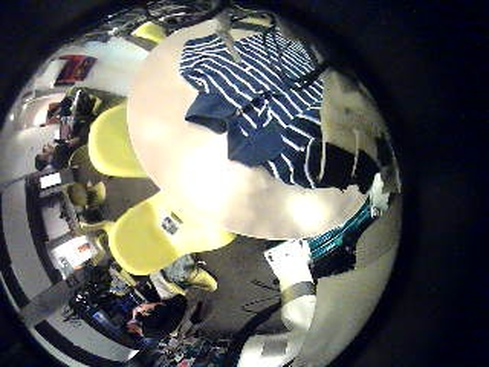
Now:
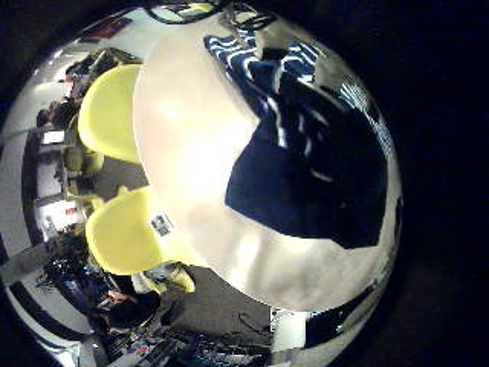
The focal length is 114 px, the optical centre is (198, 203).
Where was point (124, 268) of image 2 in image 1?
[148, 268]
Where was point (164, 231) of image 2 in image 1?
[173, 230]
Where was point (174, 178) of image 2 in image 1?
[166, 172]
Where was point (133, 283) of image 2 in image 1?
[158, 292]
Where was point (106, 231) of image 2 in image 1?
[126, 239]
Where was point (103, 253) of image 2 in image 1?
[127, 258]
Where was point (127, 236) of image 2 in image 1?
[144, 240]
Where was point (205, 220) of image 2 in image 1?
[186, 188]
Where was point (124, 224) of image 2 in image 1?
[140, 231]
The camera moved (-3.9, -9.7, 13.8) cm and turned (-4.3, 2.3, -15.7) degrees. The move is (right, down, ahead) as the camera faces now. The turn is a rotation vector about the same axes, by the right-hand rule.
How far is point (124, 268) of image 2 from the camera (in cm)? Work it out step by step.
In image 1: (148, 268)
Lens distortion: too large to triangulate
Depth: about 49.7 cm
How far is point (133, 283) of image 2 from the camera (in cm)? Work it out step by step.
In image 1: (158, 292)
Lens distortion: too large to triangulate
Depth: about 93.8 cm
